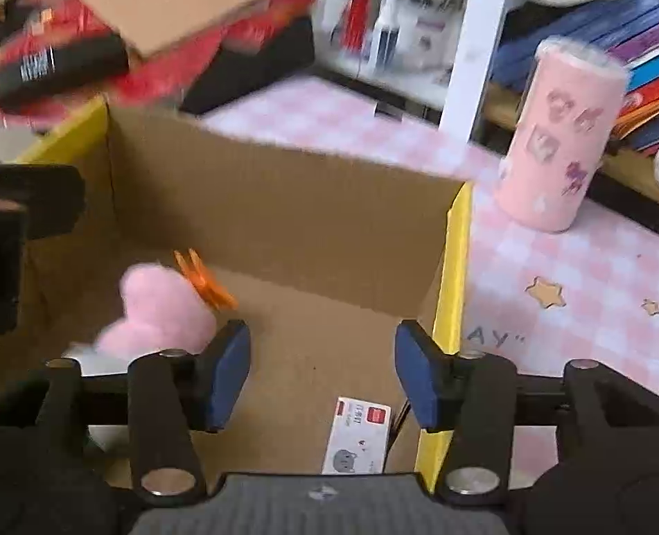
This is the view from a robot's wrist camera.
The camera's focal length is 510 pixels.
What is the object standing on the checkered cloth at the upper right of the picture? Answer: It is a pink cup decorated with stickers.
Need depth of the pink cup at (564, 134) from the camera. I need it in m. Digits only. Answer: 0.386
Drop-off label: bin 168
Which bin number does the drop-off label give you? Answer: Bin 168
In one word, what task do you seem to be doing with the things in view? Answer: Sorting
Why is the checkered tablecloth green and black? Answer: The tablecloth isn't green and black; it is pink and white.
